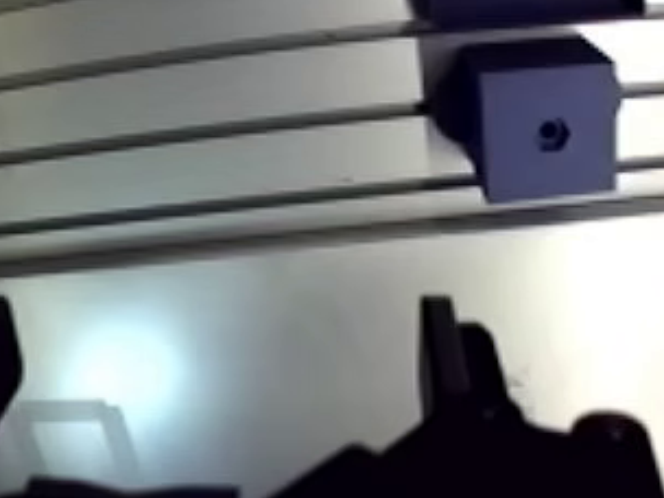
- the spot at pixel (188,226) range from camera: 542 millimeters
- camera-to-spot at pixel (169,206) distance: 540 millimeters
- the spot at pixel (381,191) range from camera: 531 millimeters
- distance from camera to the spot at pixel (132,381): 582 millimeters
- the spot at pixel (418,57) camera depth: 489 millimeters
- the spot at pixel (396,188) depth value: 531 millimeters
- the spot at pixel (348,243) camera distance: 534 millimeters
